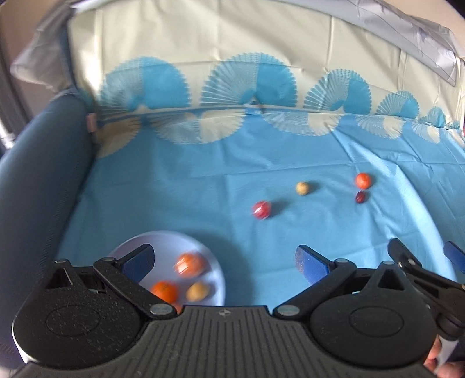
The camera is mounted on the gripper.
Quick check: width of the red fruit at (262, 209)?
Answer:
1.3in
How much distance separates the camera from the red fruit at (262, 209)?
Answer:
14.6in
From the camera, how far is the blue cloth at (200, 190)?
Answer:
16.8in
